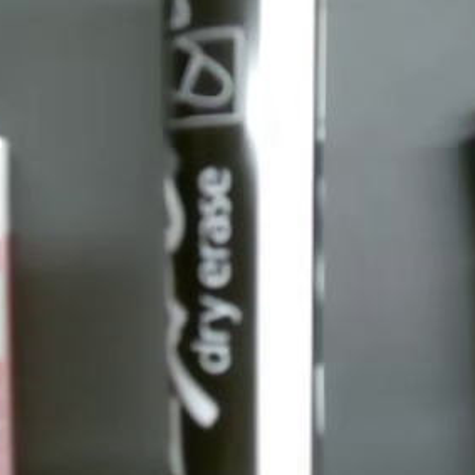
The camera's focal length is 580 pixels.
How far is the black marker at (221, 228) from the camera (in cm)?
6.3
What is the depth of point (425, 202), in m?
0.121
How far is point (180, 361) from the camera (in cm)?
6.3
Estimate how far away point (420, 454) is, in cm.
12.9
